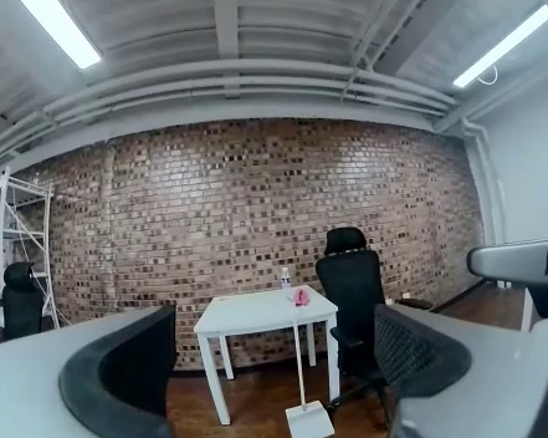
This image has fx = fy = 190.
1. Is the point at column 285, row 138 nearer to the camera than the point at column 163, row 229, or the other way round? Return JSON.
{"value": "point at column 163, row 229"}
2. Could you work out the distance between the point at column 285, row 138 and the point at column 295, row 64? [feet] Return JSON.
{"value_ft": 2.2}
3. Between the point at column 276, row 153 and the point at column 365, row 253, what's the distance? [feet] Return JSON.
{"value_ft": 3.7}
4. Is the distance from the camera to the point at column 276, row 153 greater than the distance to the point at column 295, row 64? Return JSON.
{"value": true}
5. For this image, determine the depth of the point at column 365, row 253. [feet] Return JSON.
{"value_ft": 4.2}
